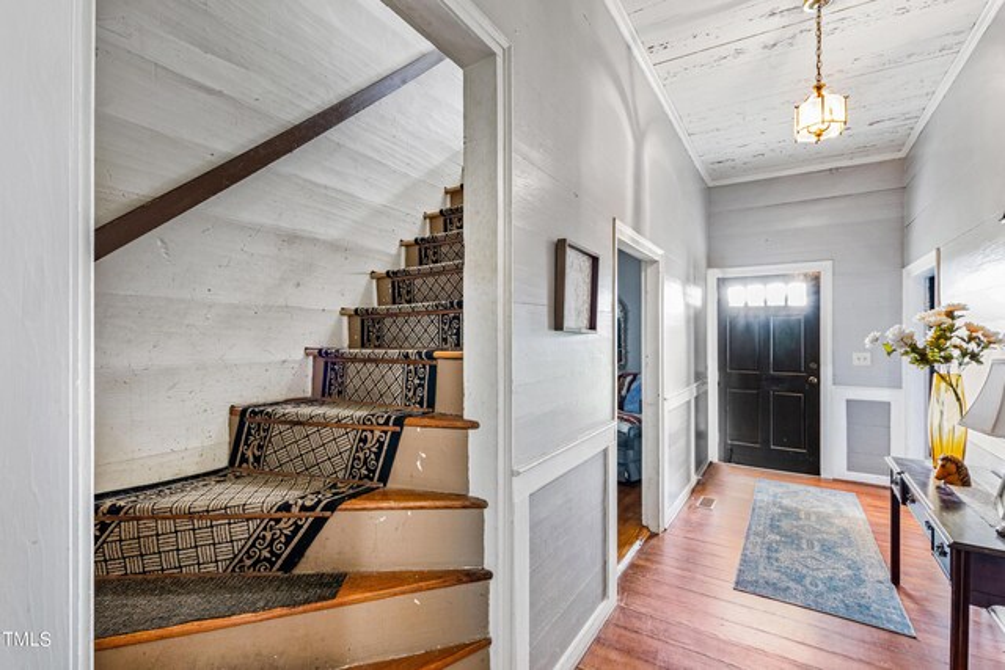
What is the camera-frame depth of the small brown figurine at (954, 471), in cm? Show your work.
Opposite edges: (934, 477), (970, 477)
Real size across the line of sight ≈ 15.3 cm
Size in the image = 970 - 934 = 36 px
Focal length ≈ 470 px
Depth = focal length × real size / size in the image = 470 × 15.3 / 36 = 199.8 cm
